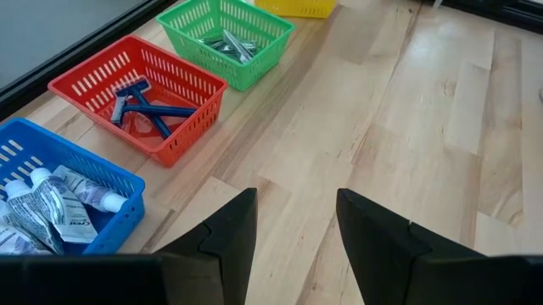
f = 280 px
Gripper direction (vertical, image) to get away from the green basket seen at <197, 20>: down.
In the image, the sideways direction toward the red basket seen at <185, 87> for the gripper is left.
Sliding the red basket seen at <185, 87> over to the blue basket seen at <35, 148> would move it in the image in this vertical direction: down.
